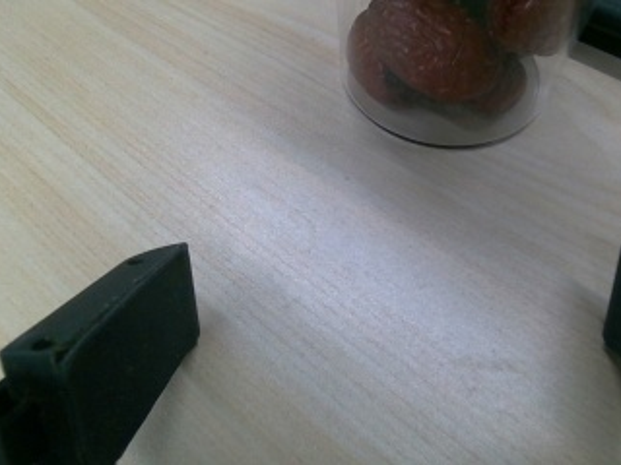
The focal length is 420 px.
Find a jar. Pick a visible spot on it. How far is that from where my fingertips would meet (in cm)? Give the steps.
Where the fingertips would meet: pixel (395, 256), depth: about 11.2 cm
Jar: pixel (453, 61), depth: about 9.8 cm
Ahead = object depth - fingertip depth = 9.8 - 11.2 = -1.4 cm
Right of the fingertips: about 1.2 cm
Down from the fingertips: about -4.6 cm
Total distance = sqrt(ahead^2 + right^2 + down^2) = sqrt((-1.4)^2 + 1.2^2 + (-4.6)^2) = 5.0 cm
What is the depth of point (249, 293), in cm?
10.1
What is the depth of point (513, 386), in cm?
9.1
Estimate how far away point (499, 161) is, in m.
0.12
